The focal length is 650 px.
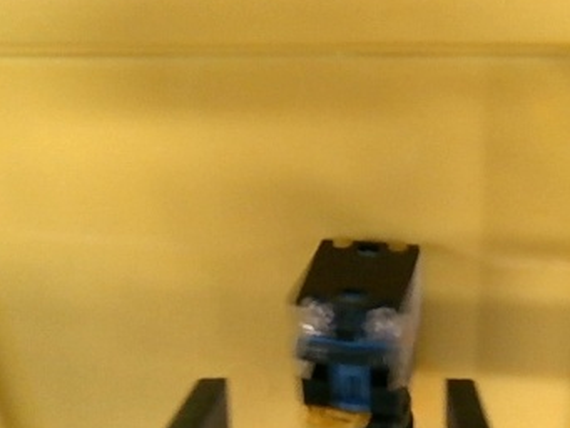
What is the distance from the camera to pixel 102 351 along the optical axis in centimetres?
23.9

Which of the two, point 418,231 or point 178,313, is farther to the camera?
point 178,313

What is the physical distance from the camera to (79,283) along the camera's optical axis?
0.227 m

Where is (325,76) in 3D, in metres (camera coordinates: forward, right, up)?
(0.170, 0.011, 0.036)

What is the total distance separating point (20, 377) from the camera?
25.7cm

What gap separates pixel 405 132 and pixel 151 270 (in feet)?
0.315

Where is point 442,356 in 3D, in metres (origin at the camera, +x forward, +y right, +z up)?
(0.201, 0.050, -0.045)

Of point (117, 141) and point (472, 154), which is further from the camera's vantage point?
point (117, 141)

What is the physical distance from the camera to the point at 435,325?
196 mm

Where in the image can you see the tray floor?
[77,209]

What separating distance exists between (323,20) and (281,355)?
0.120m

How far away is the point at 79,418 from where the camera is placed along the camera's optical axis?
259 millimetres

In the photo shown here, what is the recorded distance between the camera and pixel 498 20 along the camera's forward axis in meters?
0.127

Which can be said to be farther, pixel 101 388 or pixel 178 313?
pixel 101 388

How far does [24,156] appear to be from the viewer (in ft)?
0.685

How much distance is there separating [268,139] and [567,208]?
85 mm

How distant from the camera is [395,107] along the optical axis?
0.169 metres
